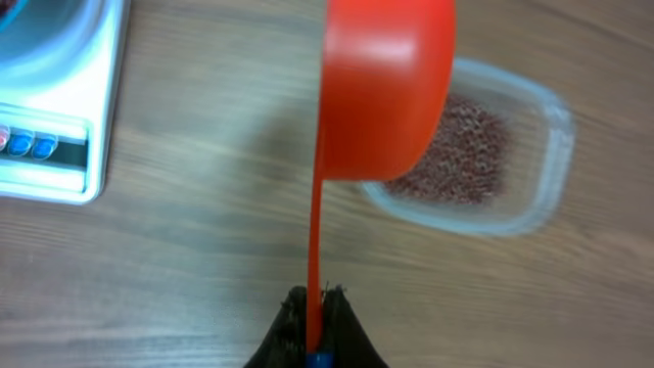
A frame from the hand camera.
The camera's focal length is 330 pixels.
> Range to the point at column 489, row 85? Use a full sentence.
The estimated depth of the point at column 489, row 85 from the camera is 31.6 cm.
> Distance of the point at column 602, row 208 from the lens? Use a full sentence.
The depth of the point at column 602, row 208 is 35.9 cm.
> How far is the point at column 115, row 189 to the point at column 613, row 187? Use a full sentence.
The segment joining the point at column 115, row 189 and the point at column 613, row 187 has a length of 49.2 cm.
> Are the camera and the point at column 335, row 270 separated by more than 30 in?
No
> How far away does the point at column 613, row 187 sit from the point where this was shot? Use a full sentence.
The distance between the lens and the point at column 613, row 187 is 35.9 cm.
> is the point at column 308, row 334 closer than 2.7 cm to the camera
No
